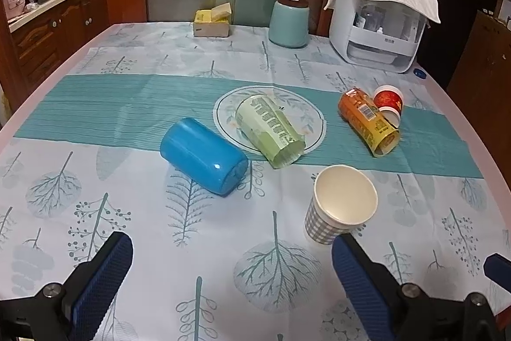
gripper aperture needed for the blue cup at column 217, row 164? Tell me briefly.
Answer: Around 3.1 inches, I'd say.
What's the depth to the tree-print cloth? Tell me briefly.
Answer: 12.7 inches or so.
